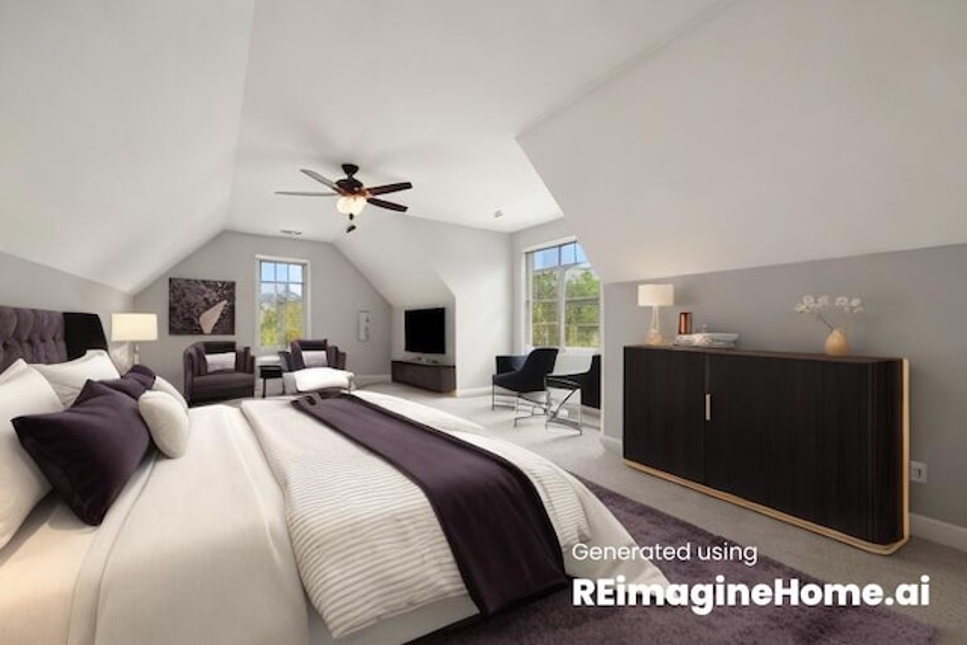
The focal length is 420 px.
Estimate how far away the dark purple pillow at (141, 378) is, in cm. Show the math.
Edges: (127, 370), (153, 386)
True size ~ 19.4 cm
Apparent size = sqrt((153 - 127)**2 + (386 - 370)**2) = 31 px
Depth = focal length * true size / apparent size = 420 * 19.4 / 31 = 262.8 cm
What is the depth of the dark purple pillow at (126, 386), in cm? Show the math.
Edges: (99, 381), (139, 398)
True size ~ 22.3 cm
Apparent size = sqrt((139 - 99)**2 + (398 - 381)**2) = 43 px
Depth = focal length * true size / apparent size = 420 * 22.3 / 43 = 217.8 cm
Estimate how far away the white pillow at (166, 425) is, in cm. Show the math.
Edges: (148, 390), (179, 457)
True size ~ 33.6 cm
Apparent size = sqrt((179 - 148)**2 + (457 - 390)**2) = 74 px
Depth = focal length * true size / apparent size = 420 * 33.6 / 74 = 190.7 cm
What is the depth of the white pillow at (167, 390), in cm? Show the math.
Edges: (152, 385), (187, 407)
True size ~ 27.2 cm
Apparent size = sqrt((187 - 152)**2 + (407 - 385)**2) = 41 px
Depth = focal length * true size / apparent size = 420 * 27.2 / 41 = 278.6 cm
